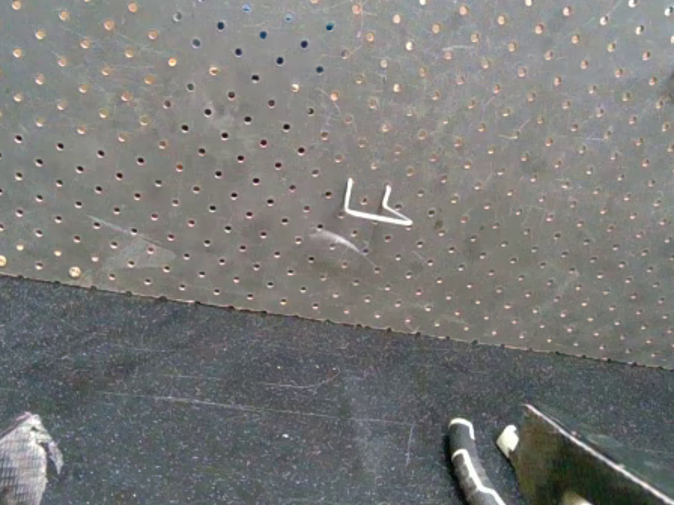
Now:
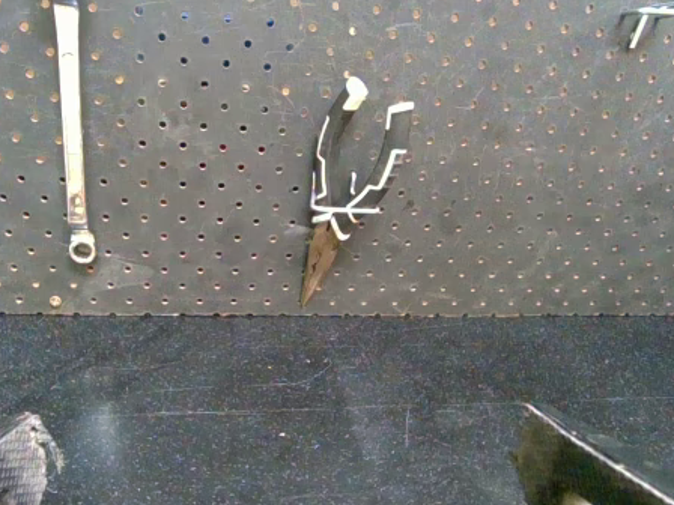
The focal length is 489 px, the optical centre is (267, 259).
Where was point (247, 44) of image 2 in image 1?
[303, 44]
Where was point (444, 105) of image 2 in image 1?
[487, 132]
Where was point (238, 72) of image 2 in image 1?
[290, 71]
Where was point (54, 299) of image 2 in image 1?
[74, 270]
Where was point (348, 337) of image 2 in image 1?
[358, 348]
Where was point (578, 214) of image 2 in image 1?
[602, 257]
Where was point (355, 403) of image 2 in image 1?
[360, 415]
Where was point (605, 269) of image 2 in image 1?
[620, 316]
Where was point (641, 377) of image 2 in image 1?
[644, 429]
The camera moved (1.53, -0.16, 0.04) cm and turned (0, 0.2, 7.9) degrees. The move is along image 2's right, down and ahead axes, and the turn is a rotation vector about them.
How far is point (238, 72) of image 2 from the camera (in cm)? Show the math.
Same point in image 1: (290, 71)
Lens distortion: small
Corrected for the turn = (290, 71) rotated by (0, -0.2, -7.9) degrees = (262, 70)
Parallax in x = 262 - 238 = 24 px
Pixels from centre = 262 - 267 = -5 px
Depth = (focal length * move right - pixels from centre * move ahead) / parallax = (489 * 1.53 - (-5) * 0.04) / 24 = (748.17 - (-0.2)) / 24 = 748.37 / 24 = 31.2 cm
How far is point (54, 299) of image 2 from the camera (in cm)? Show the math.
Same point in image 1: (74, 270)
Lens distortion: small
Corrected for the turn = (74, 270) rotated by (0, -0.2, -7.9) degrees = (75, 297)
Parallax in x = 75 - 54 = 21 px
Pixels from centre = 75 - 267 = -192 px
Depth = (focal length * move right - pixels from centre * move ahead) / parallax = (489 * 1.53 - (-192) * 0.04) / 21 = (748.17 - (-7.68)) / 21 = 755.85 / 21 = 36.0 cm
